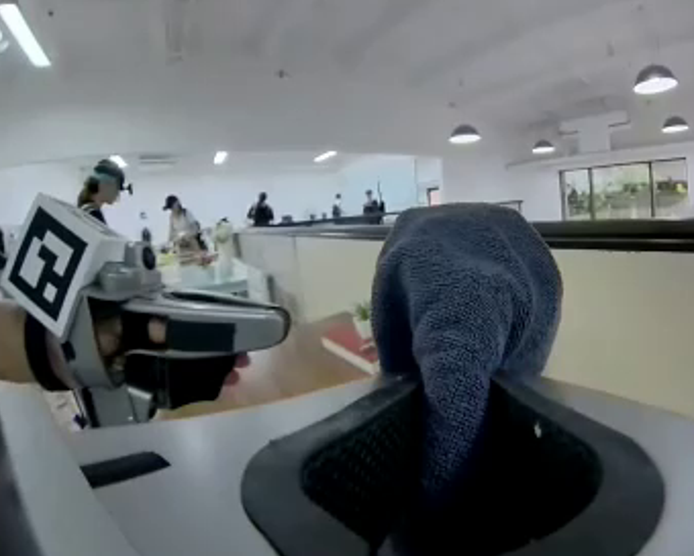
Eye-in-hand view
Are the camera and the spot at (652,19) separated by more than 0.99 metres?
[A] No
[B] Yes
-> B
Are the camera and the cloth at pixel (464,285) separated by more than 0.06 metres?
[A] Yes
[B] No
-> A
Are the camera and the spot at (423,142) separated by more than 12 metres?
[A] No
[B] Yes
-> A
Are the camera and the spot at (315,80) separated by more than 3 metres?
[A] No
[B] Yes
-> B
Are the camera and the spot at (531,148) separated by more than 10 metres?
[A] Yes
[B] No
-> B
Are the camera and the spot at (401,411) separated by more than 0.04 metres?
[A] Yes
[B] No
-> A
